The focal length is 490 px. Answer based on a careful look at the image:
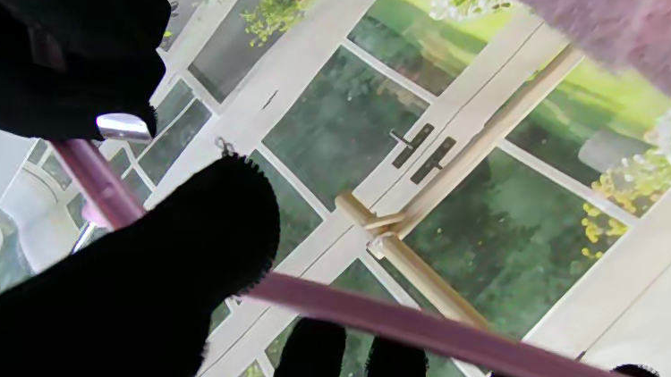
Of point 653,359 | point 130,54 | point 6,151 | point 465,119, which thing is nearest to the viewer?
point 130,54

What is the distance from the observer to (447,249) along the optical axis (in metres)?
0.55

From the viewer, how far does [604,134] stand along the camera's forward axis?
0.54 meters

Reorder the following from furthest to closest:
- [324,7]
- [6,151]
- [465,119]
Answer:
[6,151] > [324,7] > [465,119]

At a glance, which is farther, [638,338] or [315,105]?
[315,105]

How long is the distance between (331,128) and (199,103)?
0.29 meters

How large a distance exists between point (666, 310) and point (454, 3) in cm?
47.3

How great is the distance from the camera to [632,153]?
1.691ft

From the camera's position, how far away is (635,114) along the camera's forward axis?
1.754 ft

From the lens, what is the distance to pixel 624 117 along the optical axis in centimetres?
53.7

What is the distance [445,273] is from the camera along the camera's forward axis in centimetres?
53.3

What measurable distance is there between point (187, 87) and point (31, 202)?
0.45 metres

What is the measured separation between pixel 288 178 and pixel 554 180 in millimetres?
352

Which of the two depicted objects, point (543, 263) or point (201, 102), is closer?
point (543, 263)

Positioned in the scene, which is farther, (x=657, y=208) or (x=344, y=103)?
(x=344, y=103)

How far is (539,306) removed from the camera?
48.4 cm

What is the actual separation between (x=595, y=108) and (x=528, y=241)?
173 mm

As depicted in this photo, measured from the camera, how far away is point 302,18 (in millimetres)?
839

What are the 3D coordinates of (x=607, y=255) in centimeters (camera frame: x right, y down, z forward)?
(26.8, 6.6, 47.9)

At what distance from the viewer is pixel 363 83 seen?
2.380 feet

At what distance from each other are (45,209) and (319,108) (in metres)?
0.65

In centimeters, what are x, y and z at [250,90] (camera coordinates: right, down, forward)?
(-14.2, -16.1, 82.5)

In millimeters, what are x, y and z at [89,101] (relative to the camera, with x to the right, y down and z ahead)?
(-78, -28, 157)
